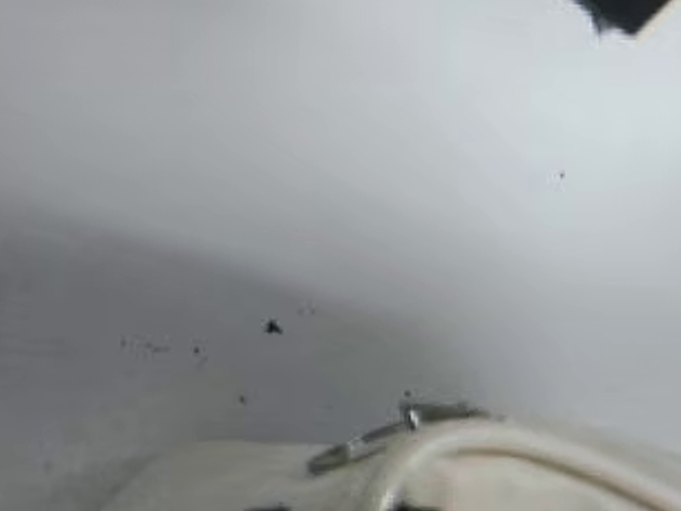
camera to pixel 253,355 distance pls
Roughly 26.6 centimeters.
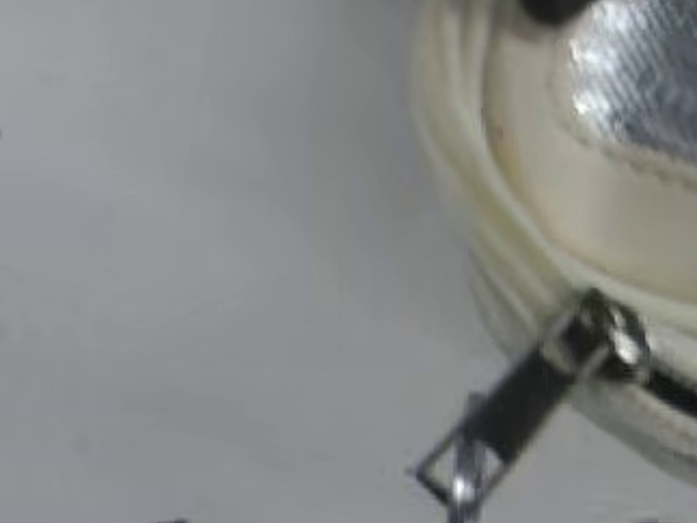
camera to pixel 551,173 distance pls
Roughly 12.0 centimeters.
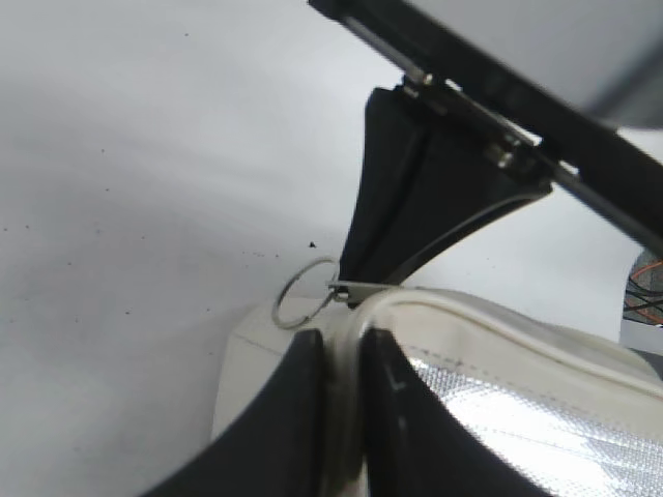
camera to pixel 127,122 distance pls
Roughly 25.7 centimeters.
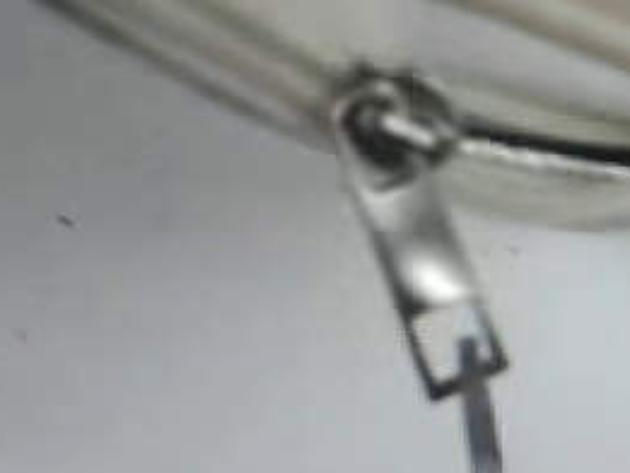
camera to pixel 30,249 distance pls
Roughly 24.6 centimeters.
